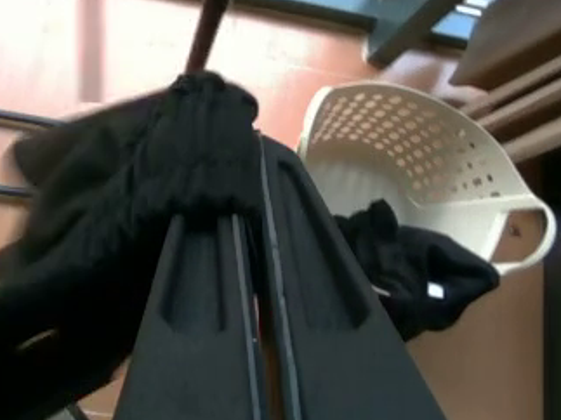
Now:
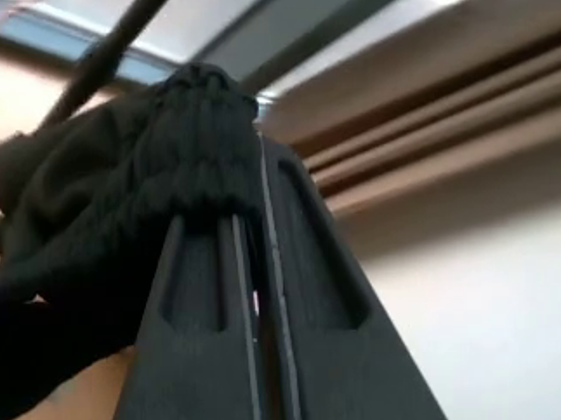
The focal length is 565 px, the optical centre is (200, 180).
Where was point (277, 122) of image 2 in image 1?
[487, 34]
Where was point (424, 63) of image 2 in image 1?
out of view
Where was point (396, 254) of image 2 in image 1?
out of view
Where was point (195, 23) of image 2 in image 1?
out of view
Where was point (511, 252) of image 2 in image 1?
out of view
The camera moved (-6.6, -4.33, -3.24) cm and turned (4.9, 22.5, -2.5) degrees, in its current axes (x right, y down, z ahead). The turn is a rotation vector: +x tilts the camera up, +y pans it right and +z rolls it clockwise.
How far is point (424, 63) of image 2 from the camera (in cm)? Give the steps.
Same point in image 1: out of view, so can't triangulate
Estimated depth ≈ 108.4 cm
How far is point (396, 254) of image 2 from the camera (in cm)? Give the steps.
Same point in image 1: out of view, so can't triangulate
Estimated depth ≈ 137.8 cm
